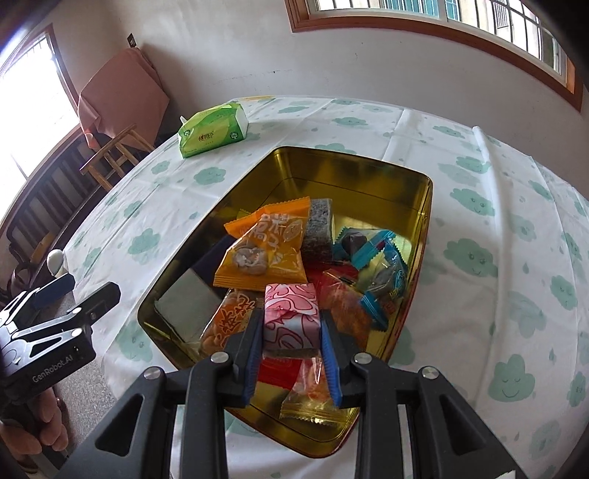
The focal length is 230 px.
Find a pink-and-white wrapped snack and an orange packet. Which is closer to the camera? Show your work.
Pink-and-white wrapped snack: pixel (291, 313), depth ≈ 10.6 cm
Orange packet: pixel (269, 251), depth ≈ 15.6 cm
Depths: 10.6 < 15.6
Answer: pink-and-white wrapped snack
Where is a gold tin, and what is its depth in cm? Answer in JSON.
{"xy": [368, 170], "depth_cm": 20.9}
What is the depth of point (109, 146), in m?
0.80
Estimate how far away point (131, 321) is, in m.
0.20
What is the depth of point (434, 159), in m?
0.26
